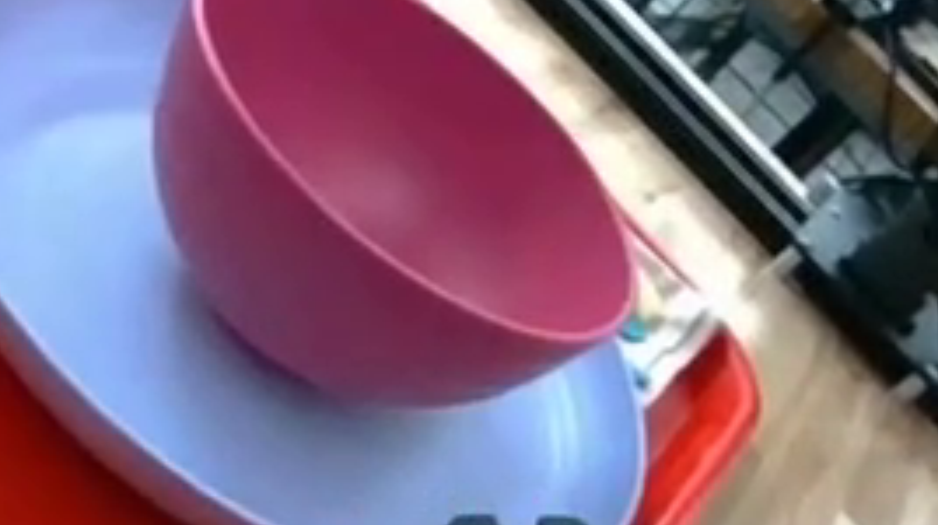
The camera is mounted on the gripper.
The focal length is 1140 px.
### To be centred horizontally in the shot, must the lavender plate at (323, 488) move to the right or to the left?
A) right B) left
A) right

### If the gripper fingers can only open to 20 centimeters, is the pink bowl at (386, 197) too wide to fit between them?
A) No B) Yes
A) No

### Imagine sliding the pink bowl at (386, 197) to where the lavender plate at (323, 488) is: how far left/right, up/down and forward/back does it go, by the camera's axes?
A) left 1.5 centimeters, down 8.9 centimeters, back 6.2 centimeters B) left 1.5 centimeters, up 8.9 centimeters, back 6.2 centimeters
A) left 1.5 centimeters, down 8.9 centimeters, back 6.2 centimeters

